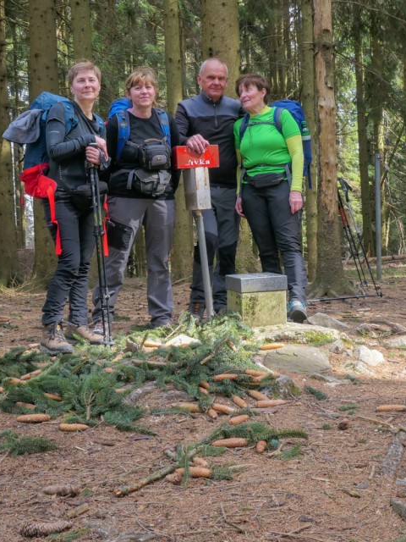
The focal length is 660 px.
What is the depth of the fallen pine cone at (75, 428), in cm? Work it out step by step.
Edge pixels: (58, 427), (89, 427)
True size ≈ 17.1 cm
Size in the image = 89 - 58 = 31 px
Depth = focal length × true size / size in the image = 660 × 17.1 / 31 = 364.1 cm
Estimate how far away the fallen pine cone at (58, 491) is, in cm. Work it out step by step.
Edge pixels: (42, 490), (80, 490)
True size ≈ 17.3 cm
Size in the image = 80 - 42 = 38 px
Depth = focal length × true size / size in the image = 660 × 17.3 / 38 = 300.5 cm
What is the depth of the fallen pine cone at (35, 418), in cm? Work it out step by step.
Edge pixels: (16, 419), (51, 418)
True size ≈ 20.6 cm
Size in the image = √((51 - 16)² + (419 - 418)²) = 35 px
Depth = focal length × true size / size in the image = 660 × 20.6 / 35 = 388.5 cm
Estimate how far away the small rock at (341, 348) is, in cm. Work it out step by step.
Edge pixels: (327, 348), (352, 352)
True size ≈ 20.6 cm
Size in the image = √((352 - 327)² + (352 - 348)²) = 25 px
Depth = focal length × true size / size in the image = 660 × 20.6 / 25 = 543.8 cm
